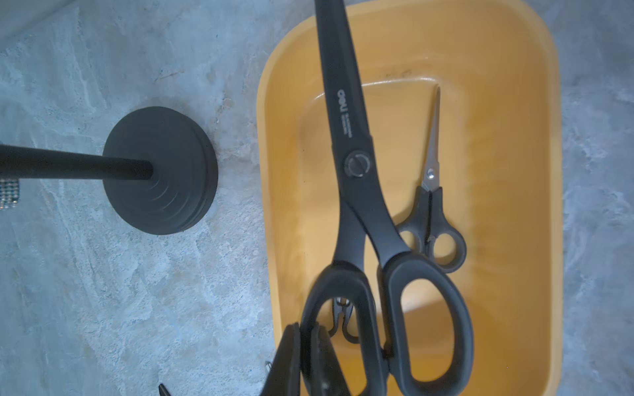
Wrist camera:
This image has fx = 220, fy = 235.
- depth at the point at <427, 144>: 0.177 m
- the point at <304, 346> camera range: 0.083 m
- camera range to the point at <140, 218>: 0.204 m
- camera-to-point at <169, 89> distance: 0.207 m
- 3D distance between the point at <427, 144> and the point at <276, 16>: 0.161 m
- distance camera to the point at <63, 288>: 0.238 m
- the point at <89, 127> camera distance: 0.221 m
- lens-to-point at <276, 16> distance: 0.188 m
